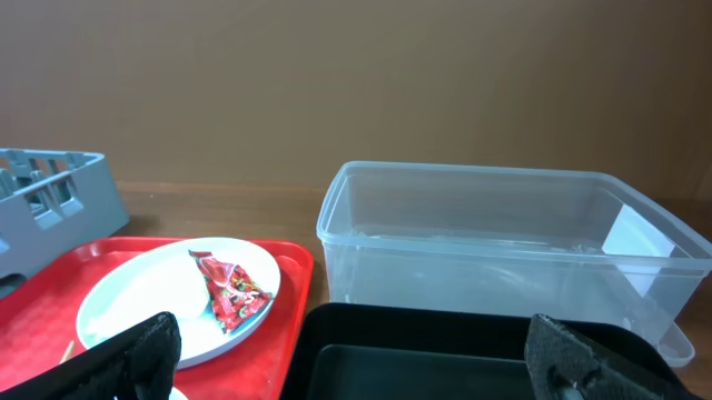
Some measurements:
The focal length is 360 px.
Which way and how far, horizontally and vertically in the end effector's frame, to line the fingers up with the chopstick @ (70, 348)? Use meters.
Left by 0.250 meters, down by 0.180 meters
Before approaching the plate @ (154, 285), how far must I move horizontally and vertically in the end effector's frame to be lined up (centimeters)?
Left by 21.4 centimeters, down by 17.2 centimeters
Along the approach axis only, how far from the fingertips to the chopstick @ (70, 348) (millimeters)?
159 millimeters
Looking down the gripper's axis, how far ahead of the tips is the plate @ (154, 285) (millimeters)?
238 millimeters
